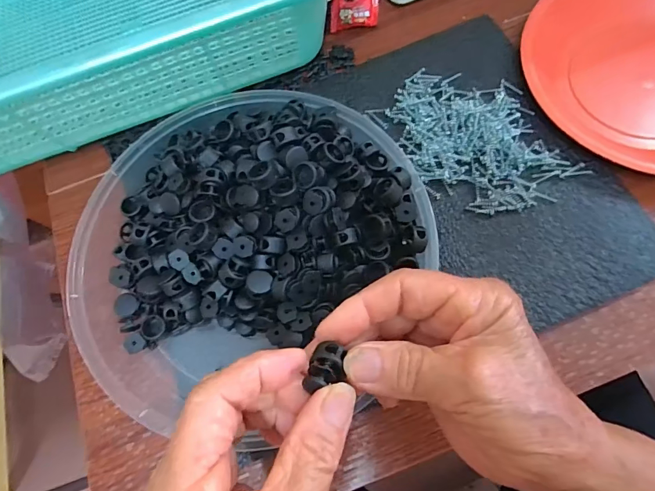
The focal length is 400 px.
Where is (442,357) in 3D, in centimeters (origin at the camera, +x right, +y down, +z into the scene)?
(4.9, 4.8, 17.5)

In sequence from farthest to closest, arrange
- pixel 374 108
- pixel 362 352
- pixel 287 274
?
pixel 374 108 → pixel 287 274 → pixel 362 352

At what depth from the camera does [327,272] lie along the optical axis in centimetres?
25.2

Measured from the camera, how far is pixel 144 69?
11.04 inches

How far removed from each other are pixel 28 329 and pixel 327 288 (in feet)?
0.885

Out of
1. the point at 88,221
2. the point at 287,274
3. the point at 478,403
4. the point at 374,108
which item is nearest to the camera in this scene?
the point at 478,403

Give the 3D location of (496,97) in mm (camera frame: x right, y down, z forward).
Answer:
(131, -115, 312)

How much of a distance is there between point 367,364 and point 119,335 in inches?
7.17

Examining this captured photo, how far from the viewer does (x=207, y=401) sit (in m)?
0.147

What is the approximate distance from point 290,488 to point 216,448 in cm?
3.0

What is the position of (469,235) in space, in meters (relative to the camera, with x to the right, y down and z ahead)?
(0.101, -0.007, 0.287)

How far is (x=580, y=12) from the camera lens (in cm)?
32.8

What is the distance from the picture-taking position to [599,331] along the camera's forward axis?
27.2 centimetres

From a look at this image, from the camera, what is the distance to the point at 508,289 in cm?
18.4

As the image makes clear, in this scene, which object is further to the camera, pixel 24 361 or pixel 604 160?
pixel 24 361

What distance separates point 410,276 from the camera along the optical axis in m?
0.186

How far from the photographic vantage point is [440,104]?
1.026ft

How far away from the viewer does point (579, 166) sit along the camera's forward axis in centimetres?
29.3

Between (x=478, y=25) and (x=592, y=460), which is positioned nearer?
(x=592, y=460)

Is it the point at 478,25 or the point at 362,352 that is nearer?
the point at 362,352

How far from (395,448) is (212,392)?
5.98 inches

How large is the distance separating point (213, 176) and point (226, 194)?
14 millimetres

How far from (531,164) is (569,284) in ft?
0.293
